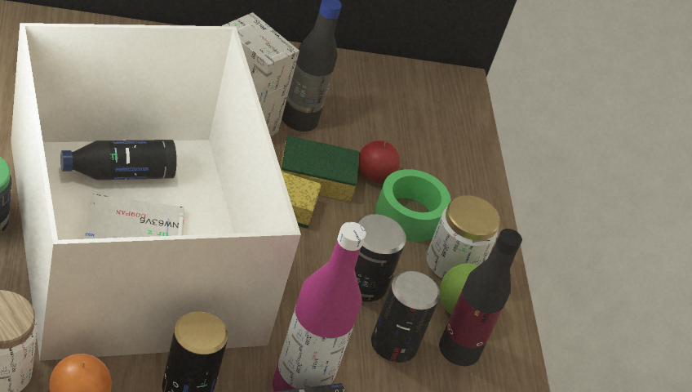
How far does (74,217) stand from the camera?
6.187 ft

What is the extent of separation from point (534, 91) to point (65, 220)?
1855 mm

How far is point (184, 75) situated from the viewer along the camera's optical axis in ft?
6.40

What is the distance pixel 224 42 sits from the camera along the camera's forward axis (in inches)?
75.75

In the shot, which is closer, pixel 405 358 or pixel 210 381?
pixel 210 381

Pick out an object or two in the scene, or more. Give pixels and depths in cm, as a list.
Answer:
- can (405, 316): 176.7 cm

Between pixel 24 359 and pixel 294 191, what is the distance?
0.51 m

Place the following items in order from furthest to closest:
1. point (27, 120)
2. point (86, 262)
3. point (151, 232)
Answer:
point (151, 232) > point (27, 120) > point (86, 262)

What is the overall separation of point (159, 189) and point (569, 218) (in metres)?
1.45

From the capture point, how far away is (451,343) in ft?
6.04

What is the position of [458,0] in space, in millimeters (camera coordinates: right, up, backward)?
(187, 325, -2247)

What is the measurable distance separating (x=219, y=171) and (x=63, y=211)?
0.24 m

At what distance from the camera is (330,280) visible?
1603 mm

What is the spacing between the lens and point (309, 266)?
1.93 meters

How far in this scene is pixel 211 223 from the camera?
1938 mm

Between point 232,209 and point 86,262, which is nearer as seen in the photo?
point 86,262

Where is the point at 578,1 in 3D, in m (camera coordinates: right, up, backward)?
(0.661, 0.552, -3.828)

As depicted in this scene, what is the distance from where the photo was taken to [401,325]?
1.78 m
